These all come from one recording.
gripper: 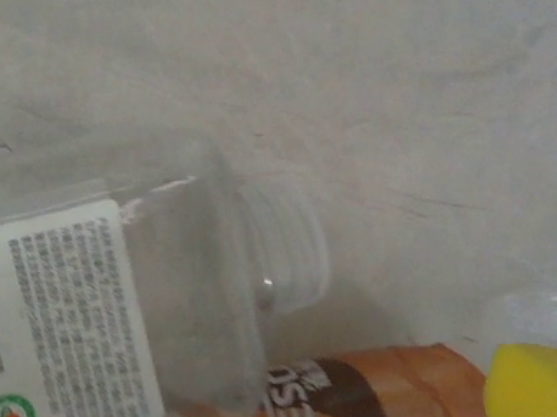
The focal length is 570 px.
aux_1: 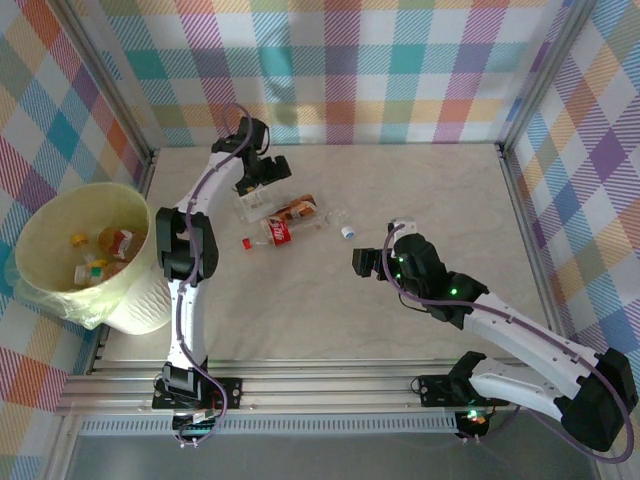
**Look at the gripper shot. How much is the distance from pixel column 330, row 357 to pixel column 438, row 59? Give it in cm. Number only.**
12.0

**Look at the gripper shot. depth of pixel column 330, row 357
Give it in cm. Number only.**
19.2

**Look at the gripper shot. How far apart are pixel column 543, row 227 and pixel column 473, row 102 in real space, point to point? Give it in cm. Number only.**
6.4

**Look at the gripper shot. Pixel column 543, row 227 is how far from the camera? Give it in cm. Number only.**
25.6

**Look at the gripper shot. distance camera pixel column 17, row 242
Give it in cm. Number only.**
12.4

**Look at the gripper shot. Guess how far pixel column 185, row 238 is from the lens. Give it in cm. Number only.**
14.0

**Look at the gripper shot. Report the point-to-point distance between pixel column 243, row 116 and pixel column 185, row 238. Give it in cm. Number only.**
6.9

